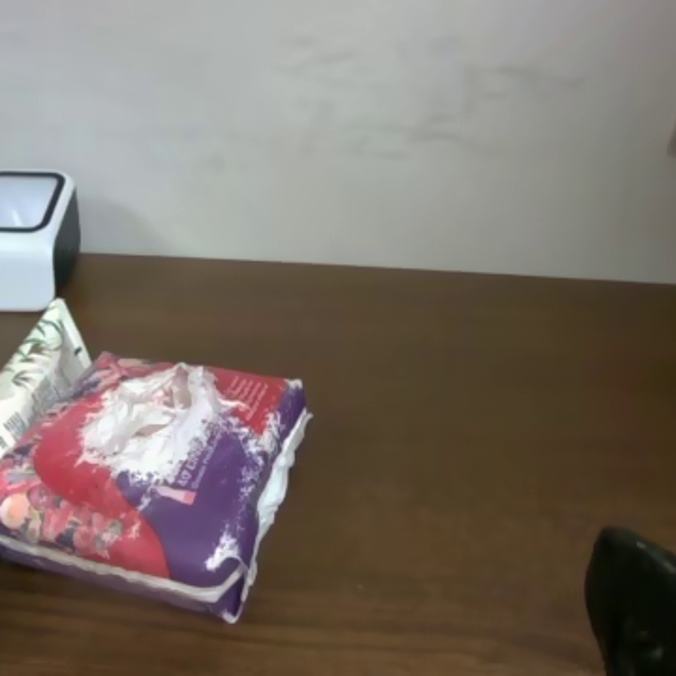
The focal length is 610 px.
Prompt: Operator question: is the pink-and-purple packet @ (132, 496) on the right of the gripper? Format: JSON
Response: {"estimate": false}

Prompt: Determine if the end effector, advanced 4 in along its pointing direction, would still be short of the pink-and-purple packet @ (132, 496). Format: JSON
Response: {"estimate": true}

